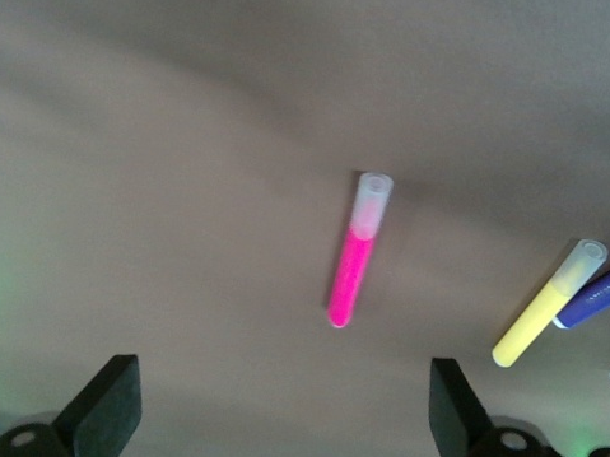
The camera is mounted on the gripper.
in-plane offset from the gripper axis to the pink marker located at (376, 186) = right: 4.0 centimetres, up: 6.3 centimetres
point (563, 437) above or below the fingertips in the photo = below
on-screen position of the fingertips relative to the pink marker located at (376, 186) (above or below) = below
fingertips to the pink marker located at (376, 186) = 11.1 centimetres
